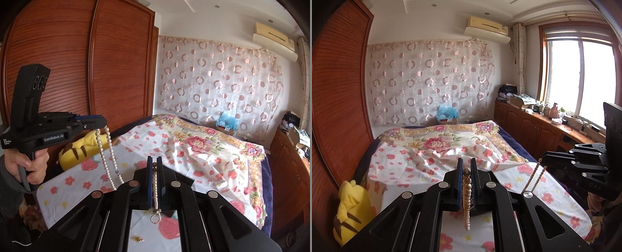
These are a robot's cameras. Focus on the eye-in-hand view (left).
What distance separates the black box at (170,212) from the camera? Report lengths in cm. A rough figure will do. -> Roughly 25 cm.
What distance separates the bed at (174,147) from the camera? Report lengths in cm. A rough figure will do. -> Roughly 97 cm.
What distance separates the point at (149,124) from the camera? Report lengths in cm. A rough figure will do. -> Roughly 127 cm.
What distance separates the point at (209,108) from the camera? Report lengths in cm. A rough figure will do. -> Roughly 189 cm.
